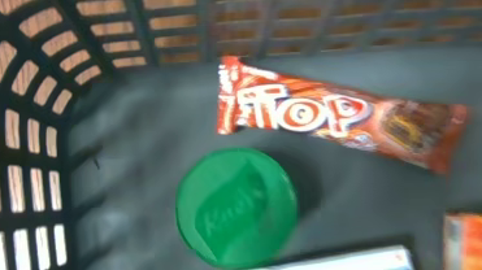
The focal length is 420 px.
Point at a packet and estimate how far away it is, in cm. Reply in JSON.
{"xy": [398, 127], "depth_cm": 29.9}
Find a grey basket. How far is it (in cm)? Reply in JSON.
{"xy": [20, 87], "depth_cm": 23.1}
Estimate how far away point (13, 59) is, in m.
0.214
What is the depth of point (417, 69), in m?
0.317
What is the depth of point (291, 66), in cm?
30.7
